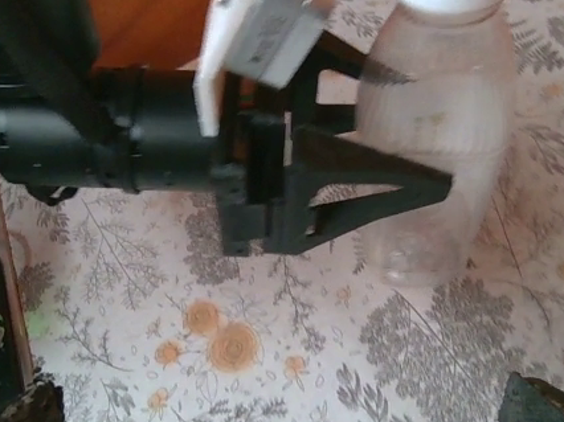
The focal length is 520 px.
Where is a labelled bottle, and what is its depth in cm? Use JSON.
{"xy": [437, 84], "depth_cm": 19.9}
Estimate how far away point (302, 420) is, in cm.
35.0
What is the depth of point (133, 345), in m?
0.423
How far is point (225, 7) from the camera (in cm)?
17.0
